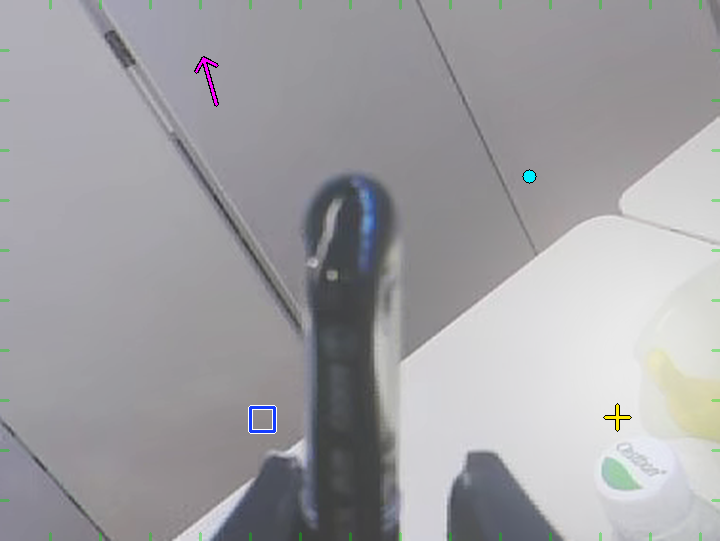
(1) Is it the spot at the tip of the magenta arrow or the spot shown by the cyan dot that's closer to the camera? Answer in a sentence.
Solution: From the camera's viewpoint, the closer of the spot at the tip of the magenta arrow and the spot shown by the cyan dot is the spot at the tip of the magenta arrow.
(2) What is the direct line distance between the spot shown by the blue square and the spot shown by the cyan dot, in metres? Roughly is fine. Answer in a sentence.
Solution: Taking depth into account, the spot shown by the blue square and the spot shown by the cyan dot are 0.6 metres apart.
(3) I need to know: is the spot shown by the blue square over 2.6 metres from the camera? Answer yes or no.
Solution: No.
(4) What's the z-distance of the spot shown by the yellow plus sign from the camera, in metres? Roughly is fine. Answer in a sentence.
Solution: The spot shown by the yellow plus sign appears at a camera distance of 0.6 metres.
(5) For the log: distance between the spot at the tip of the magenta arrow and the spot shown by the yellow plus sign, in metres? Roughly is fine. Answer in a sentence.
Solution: The 3D distance between the spot at the tip of the magenta arrow and the spot shown by the yellow plus sign comes to 0.8 metres.
